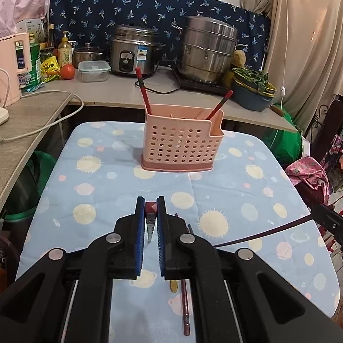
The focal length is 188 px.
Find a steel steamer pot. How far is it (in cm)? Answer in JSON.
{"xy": [207, 49], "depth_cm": 71.4}
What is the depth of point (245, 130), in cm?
88.1
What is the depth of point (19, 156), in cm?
33.4
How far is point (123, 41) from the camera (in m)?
0.769
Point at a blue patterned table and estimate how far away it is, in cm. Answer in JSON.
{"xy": [104, 187], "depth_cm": 39.4}
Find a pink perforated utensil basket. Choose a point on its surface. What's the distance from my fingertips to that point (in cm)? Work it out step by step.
Where the fingertips would meet: pixel (150, 201), depth ~ 13.1 cm
Pink perforated utensil basket: pixel (182, 144), depth ~ 40.9 cm
Ahead = object depth - fingertip depth = 40.9 - 13.1 = 27.8 cm
Right of the fingertips ~ 7.0 cm
Down from the fingertips ~ -5.3 cm
Straight-line distance = sqrt(ahead**2 + right**2 + down**2) = sqrt(27.8**2 + 7.0**2 + (-5.3)**2) = 29.2 cm
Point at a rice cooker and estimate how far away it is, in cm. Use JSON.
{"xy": [133, 52], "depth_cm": 79.4}
